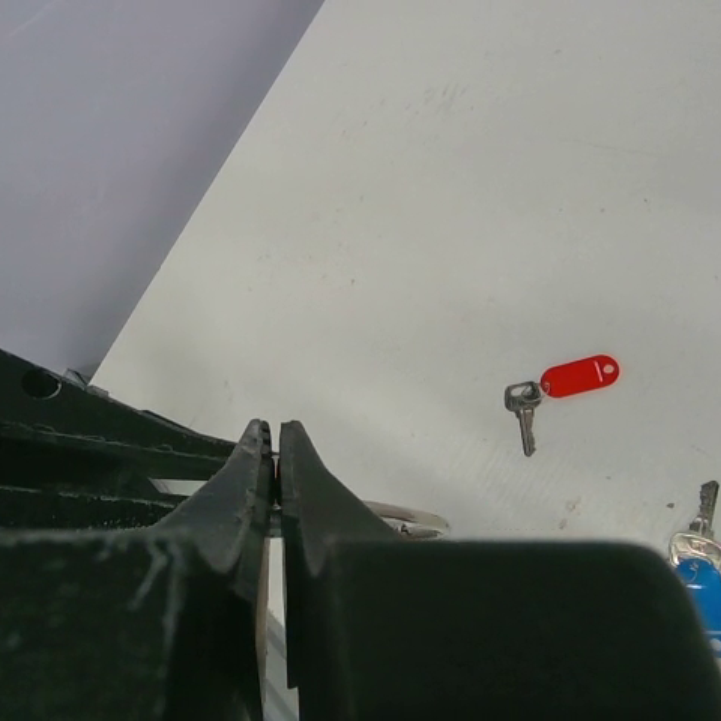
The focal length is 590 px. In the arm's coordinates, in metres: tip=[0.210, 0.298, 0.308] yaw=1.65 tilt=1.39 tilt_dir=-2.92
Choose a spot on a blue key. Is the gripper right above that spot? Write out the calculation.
Blue key: at (699, 577)
Where the gripper would land: (564, 561)
Error right in the image ≈ 0.068 m
Error up in the image ≈ -0.014 m
Image right, in the arm's axes = (cos(yaw), sin(yaw)) = (cos(1.65), sin(1.65)) = (-0.079, 0.997)
Image up, in the arm's axes = (-sin(yaw), cos(yaw)) = (-0.997, -0.079)
Move = error right · image right + error up · image up = 0.068 · (-0.079, 0.997) + (-0.014) · (-0.997, -0.079) = (0.009, 0.069) m
Goal = tip + move = (0.210, 0.298) + (0.009, 0.069) = (0.219, 0.367) m
Distance to move = √(0.009² + 0.069²) = 0.070 m
Lined up (within 0.02 m)? 0.070 ≥ 0.02, so no
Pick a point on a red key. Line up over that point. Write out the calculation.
Red key: at (589, 374)
Where the gripper would land: (564, 561)
Error right in the image ≈ 0.039 m
Error up in the image ≈ 0.116 m
Image right, in the arm's axes = (cos(yaw), sin(yaw)) = (cos(1.65), sin(1.65)) = (-0.079, 0.997)
Image up, in the arm's axes = (-sin(yaw), cos(yaw)) = (-0.997, -0.079)
Move = error right · image right + error up · image up = 0.039 · (-0.079, 0.997) + 0.116 · (-0.997, -0.079) = (-0.119, 0.030) m
Goal = tip + move = (0.210, 0.298) + (-0.119, 0.030) = (0.091, 0.328) m
Distance to move = √((-0.119)² + 0.030²) = 0.123 m
Lined up before moving (within 0.02 m)? 0.123 ≥ 0.02, so no
